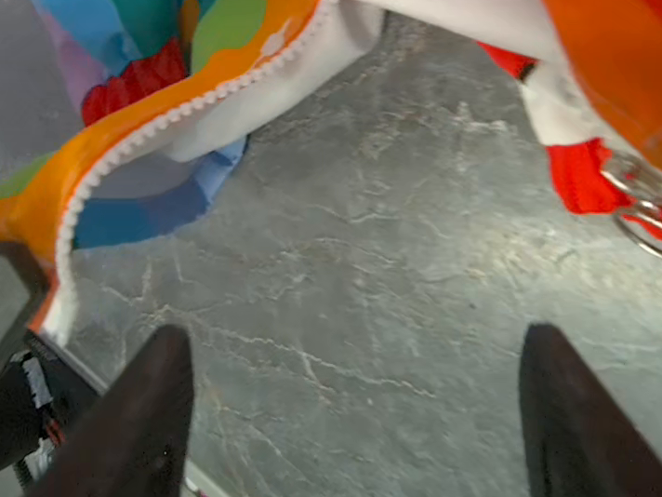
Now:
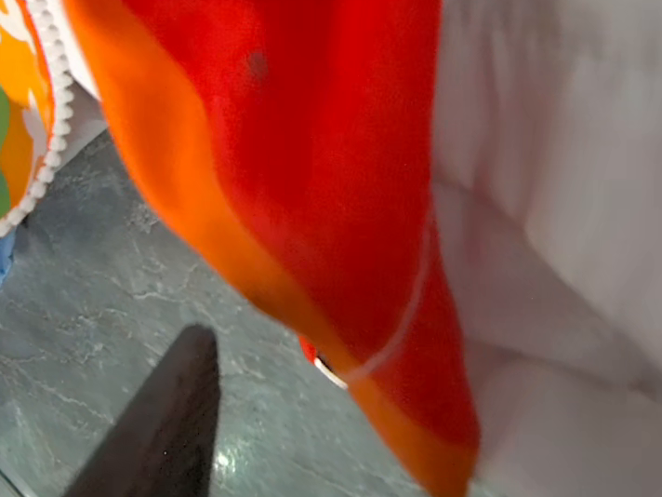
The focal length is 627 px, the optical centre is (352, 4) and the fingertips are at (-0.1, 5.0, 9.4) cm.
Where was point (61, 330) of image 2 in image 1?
[256, 270]
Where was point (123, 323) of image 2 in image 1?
[332, 249]
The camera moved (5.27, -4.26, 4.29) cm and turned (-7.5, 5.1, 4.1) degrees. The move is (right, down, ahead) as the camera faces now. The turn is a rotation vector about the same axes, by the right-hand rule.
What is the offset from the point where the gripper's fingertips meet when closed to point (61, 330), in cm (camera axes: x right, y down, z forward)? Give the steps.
Match in image 1: (256, 270)
Lens distortion: small
Without the rotation = (256, 270) rotated by (7.5, -5.1, -4.1) degrees = (220, 189)
Shift in x = 220 - 61 = 159 px
Pixels from centre = 220 - 352 = -132 px
Depth = (focal length * move right - pixels from centre * move ahead) / shift = (627 * 5.27 - (-132) * 4.29) / 159 = (3304.29 - (-566.28)) / 159 = 3870.57 / 159 = 24.3 cm
Right of the camera ~ -11.3 cm
Down from the camera ~ 11.9 cm
From the fingertips = (right, down, depth) - fingertips = (-11.3, 11.9, 24.3) - (-0.1, 5.0, 9.4) = (-11.2, 6.9, 14.9) cm
Between the fingers? no
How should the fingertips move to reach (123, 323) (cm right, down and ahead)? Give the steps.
Match in image 1: (332, 249)
Lens distortion: small
Without the rotation = (332, 249) rotated by (7.5, -5.1, -4.1) degrees = (292, 162)
Shift in x = 292 - 123 = 169 px
Pixels from centre = 292 - 352 = -60 px
Depth = (focal length * move right - pixels from centre * move ahead) / shift = (627 * 5.27 - (-60) * 4.29) / 169 = (3304.29 - (-257.4)) / 169 = 3561.69 / 169 = 21.1 cm
Right of the camera ~ -7.7 cm
Down from the camera ~ 10.1 cm
From the fingertips = (right, down, depth) - fingertips = (-7.7, 10.1, 21.1) - (-0.1, 5.0, 9.4) = (-7.6, 5.1, 11.7) cm
Between the fingers? no
